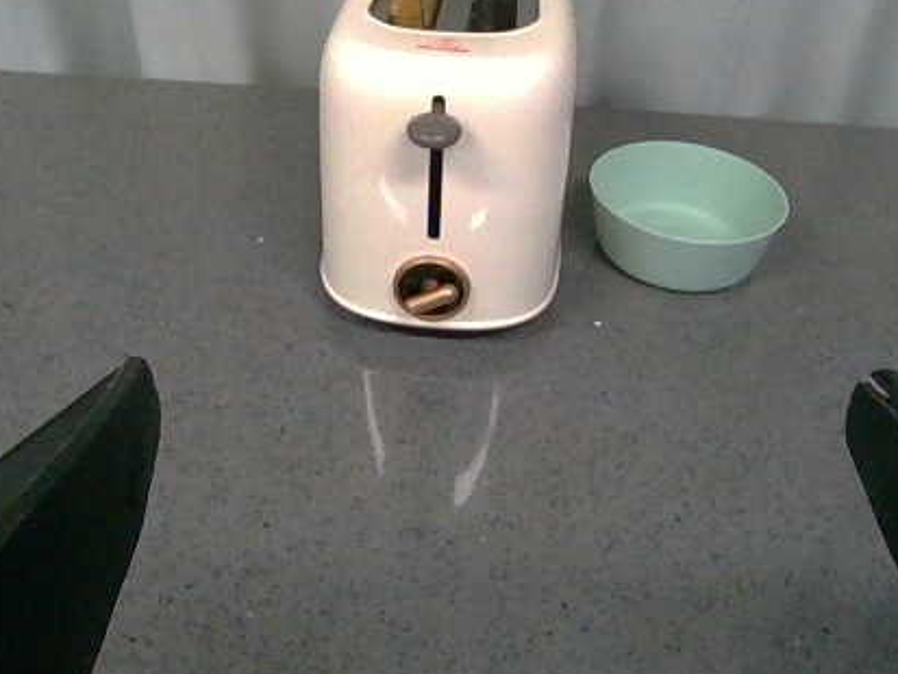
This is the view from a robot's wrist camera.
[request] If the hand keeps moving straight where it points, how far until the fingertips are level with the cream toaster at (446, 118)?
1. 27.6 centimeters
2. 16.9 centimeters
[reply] 1
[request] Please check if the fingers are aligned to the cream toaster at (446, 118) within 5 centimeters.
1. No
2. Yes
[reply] 1
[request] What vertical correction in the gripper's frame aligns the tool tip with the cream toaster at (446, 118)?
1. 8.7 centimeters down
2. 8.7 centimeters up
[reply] 1
